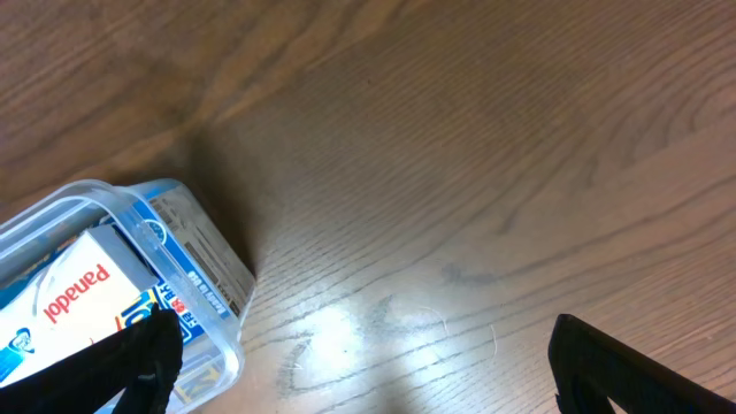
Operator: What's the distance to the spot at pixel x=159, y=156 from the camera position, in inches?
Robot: 11 inches
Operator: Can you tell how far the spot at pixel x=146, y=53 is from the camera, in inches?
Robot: 10 inches
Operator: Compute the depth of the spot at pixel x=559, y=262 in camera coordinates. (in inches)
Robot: 12 inches
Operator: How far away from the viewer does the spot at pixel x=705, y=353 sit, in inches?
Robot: 13 inches
